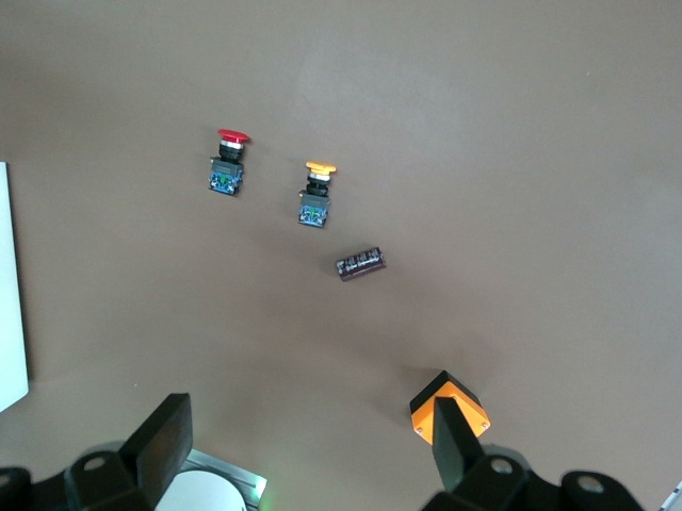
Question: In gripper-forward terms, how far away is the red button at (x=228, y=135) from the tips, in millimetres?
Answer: About 366 millimetres.

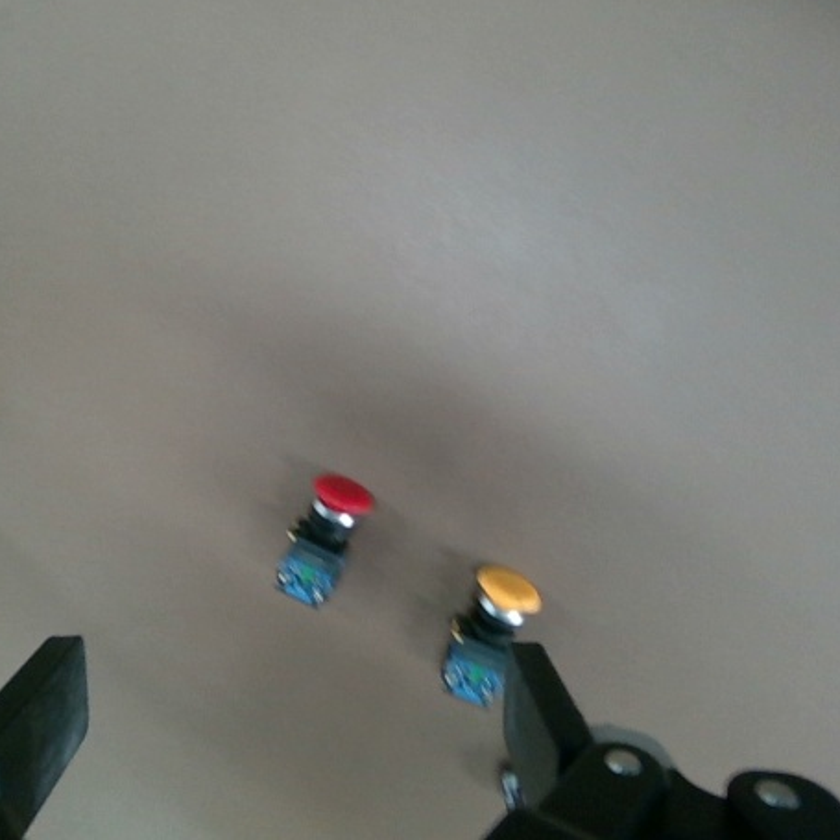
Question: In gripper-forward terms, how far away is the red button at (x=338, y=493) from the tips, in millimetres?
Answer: About 277 millimetres.

